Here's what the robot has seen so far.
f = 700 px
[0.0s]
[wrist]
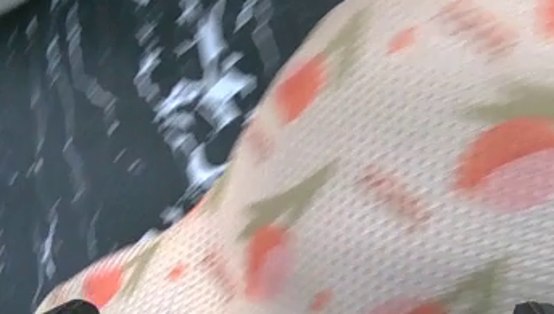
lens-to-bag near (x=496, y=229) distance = 6.6 in.
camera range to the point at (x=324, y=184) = 7.6 in.
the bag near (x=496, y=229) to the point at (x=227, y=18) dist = 5.4 in.
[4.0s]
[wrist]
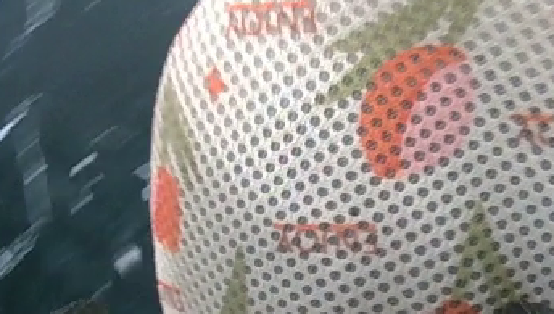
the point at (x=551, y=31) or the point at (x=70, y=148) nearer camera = The point at (x=551, y=31).
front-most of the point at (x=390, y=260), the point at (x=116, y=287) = The point at (x=390, y=260).
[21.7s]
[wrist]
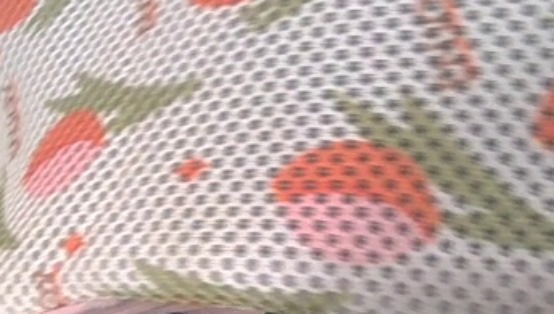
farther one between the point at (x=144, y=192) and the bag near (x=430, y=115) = The point at (x=144, y=192).
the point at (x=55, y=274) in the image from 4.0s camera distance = 9.9 in.
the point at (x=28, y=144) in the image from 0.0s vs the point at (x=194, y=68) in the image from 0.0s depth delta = 1.9 in.
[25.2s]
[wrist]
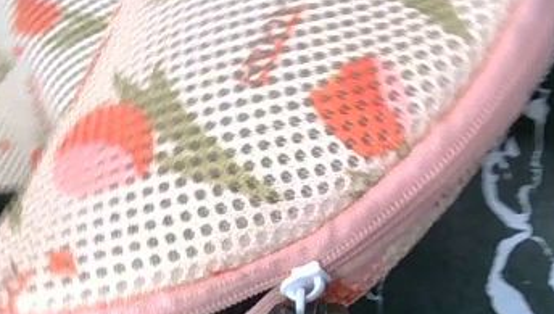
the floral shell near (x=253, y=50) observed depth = 6.6 in.
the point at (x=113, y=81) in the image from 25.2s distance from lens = 7.1 in.
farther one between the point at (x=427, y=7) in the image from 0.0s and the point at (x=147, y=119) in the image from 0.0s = The point at (x=147, y=119) in the image from 0.0s.
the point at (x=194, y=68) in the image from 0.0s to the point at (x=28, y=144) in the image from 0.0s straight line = 3.8 in.
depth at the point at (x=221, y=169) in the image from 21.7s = 5.5 in.
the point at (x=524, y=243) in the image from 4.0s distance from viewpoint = 5.2 in.
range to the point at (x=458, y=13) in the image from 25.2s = 6.5 in.
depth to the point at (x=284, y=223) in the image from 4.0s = 5.9 in.
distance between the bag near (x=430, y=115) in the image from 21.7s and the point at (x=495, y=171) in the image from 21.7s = 0.6 in.
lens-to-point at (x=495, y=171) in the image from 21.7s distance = 4.7 in.
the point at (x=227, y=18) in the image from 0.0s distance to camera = 10.4 in.
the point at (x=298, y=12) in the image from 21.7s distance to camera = 5.7 in.
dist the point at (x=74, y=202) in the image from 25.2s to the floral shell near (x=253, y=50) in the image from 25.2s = 2.1 in.
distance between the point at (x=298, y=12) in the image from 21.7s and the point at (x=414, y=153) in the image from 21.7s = 1.6 in.
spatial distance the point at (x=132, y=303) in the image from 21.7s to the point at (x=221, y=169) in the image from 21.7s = 1.3 in.
